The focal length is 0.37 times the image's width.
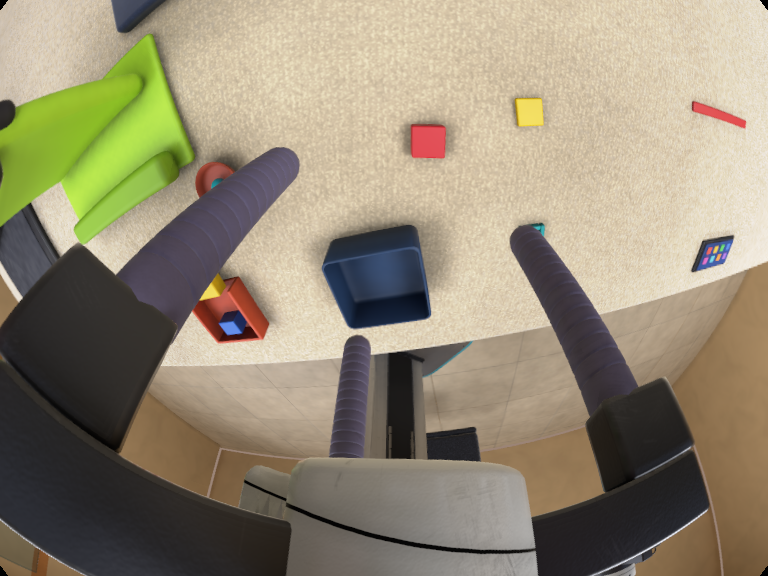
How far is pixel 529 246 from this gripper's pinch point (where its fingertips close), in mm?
66

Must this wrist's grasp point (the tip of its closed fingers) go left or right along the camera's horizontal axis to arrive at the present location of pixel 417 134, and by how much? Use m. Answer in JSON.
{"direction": "right", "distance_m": 0.028}

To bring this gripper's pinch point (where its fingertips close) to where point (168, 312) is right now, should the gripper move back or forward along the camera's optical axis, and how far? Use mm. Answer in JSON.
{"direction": "back", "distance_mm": 102}

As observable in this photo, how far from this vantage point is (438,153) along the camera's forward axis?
24.5 centimetres

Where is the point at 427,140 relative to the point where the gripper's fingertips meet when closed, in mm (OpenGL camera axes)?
(37, 120, -98)

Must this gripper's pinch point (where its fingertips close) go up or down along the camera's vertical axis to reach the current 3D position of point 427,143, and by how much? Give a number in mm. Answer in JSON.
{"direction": "up", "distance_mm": 117}

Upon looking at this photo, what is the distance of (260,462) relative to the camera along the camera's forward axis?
3475 millimetres

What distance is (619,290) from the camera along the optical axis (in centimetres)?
36.7

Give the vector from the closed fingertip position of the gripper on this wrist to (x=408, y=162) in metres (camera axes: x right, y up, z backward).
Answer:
(0.022, 0.111, -0.130)

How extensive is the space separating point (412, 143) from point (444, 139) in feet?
0.099

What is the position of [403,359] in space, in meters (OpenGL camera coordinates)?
(0.085, -0.313, -1.223)

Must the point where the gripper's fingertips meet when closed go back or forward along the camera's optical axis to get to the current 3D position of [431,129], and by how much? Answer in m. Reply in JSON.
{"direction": "forward", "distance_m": 0.091}

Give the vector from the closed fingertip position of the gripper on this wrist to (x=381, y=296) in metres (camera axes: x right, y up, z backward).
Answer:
(-0.006, -0.028, -0.242)

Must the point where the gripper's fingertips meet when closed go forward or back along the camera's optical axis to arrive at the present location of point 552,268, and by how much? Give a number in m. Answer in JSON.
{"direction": "back", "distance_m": 0.046}

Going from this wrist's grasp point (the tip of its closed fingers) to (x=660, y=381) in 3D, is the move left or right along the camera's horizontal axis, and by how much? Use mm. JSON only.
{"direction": "right", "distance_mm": 73}

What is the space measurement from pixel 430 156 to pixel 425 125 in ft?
0.100

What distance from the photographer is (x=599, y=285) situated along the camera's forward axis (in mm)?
362

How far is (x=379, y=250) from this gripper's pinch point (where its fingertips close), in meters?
0.144

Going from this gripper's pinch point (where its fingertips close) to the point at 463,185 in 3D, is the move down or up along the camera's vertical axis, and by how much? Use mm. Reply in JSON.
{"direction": "up", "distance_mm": 93}
